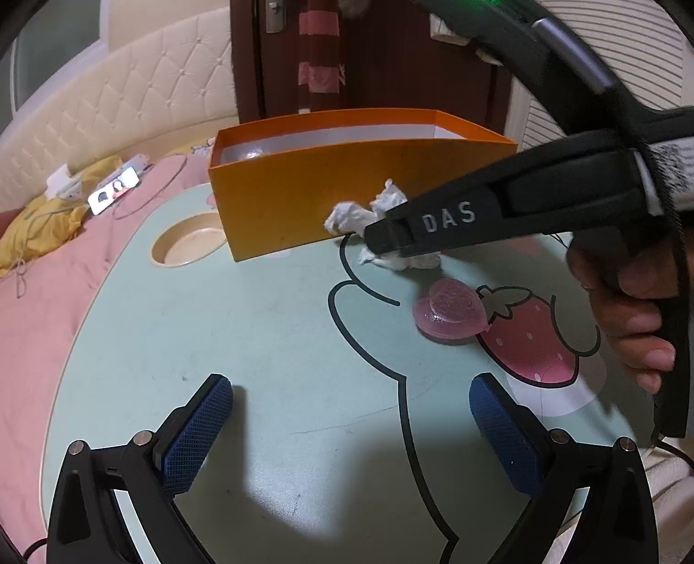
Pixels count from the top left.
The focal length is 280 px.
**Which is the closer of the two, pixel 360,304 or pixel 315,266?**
pixel 360,304

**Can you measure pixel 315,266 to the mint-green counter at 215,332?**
7.0 cm

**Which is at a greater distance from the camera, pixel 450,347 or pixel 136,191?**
pixel 136,191

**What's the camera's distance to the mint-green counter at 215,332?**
13.2 cm

